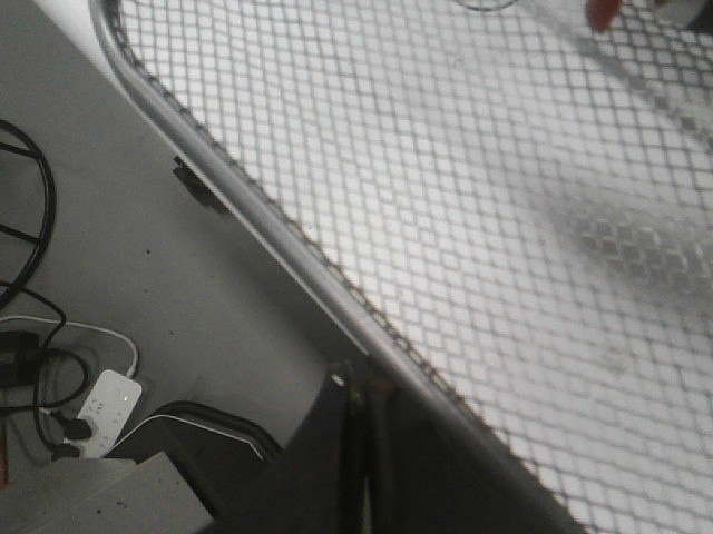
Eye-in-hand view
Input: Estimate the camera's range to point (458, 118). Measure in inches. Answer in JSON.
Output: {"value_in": 7.3}
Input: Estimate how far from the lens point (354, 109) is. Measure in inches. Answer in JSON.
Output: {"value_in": 7.5}
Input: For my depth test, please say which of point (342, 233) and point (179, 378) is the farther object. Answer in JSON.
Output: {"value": "point (179, 378)"}
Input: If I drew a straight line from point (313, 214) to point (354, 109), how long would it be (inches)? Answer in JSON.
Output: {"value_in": 1.6}
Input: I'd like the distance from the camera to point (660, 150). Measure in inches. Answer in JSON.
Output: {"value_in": 6.9}
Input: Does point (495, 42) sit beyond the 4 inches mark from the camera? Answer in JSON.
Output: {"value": true}
